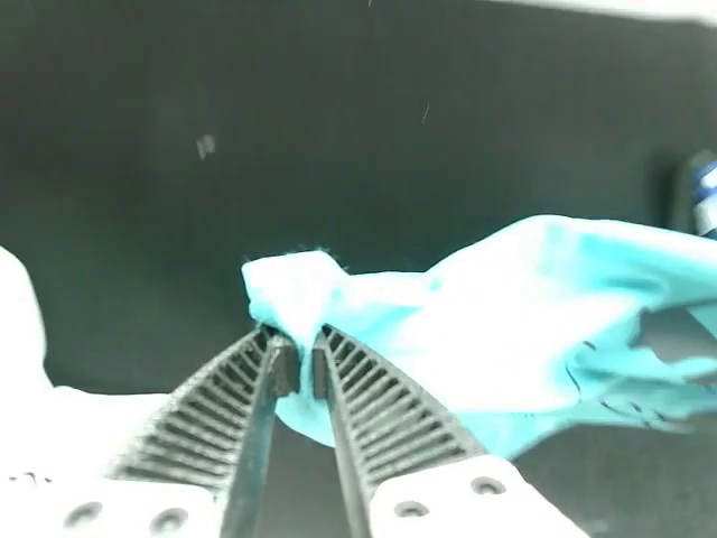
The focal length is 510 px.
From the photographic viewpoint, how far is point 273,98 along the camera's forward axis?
409mm

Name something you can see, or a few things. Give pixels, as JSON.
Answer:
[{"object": "teal shirt", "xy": [471, 325]}]

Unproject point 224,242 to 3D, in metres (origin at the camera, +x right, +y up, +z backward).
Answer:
(-0.089, 0.014, -0.371)

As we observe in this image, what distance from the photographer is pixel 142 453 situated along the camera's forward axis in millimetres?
86

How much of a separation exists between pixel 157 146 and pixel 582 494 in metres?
0.381

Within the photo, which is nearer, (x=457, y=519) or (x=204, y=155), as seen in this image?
(x=457, y=519)

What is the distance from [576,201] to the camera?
365mm

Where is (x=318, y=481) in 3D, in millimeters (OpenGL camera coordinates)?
(-18, -139, -324)

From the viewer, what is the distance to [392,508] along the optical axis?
7.5cm

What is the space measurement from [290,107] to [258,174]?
0.207 ft

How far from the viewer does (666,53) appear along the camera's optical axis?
0.398 metres

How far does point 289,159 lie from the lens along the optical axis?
39.0 cm

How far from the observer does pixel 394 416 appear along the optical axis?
9.9 cm

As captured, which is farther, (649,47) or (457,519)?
(649,47)

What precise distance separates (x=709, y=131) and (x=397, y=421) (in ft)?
1.315

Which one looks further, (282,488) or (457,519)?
(282,488)

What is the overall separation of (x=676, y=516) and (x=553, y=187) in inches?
8.70

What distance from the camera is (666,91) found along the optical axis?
1.272 feet
